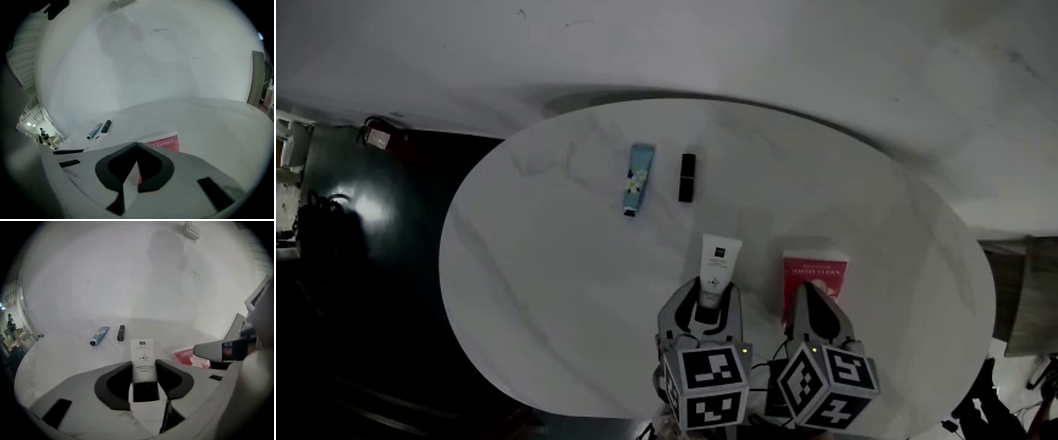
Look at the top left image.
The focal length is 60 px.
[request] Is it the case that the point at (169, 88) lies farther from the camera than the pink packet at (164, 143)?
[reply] yes
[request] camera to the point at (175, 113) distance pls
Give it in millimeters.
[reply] around 202 mm
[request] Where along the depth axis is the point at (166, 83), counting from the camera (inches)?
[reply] around 10.2 in
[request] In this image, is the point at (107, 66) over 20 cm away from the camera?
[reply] yes
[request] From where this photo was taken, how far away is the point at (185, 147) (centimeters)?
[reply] around 10.8 cm
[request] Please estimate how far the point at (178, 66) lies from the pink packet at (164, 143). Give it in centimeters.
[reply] around 29.1 cm
